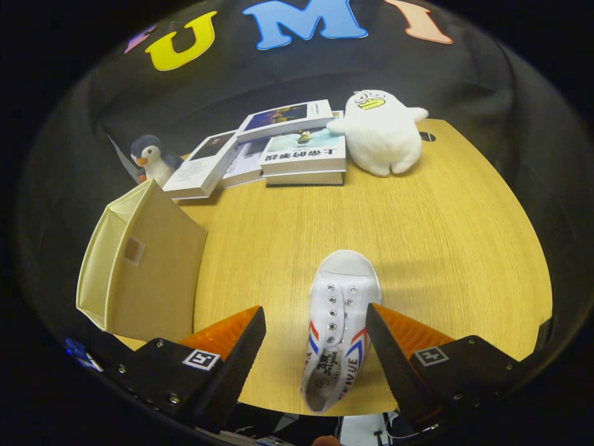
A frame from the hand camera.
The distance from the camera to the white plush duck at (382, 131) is 29.7 centimetres.
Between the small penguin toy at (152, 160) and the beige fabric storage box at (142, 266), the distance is 40.0 centimetres.
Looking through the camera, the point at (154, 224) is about 25.5 centimetres away.
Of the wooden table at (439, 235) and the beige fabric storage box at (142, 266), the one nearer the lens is the beige fabric storage box.
